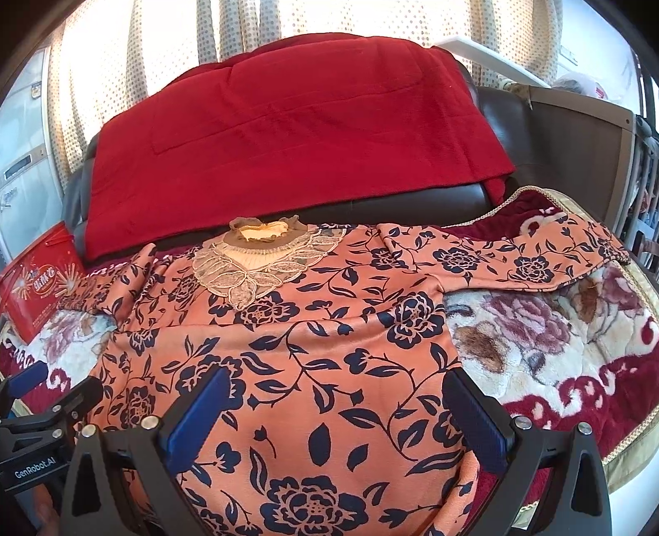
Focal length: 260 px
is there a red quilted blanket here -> yes
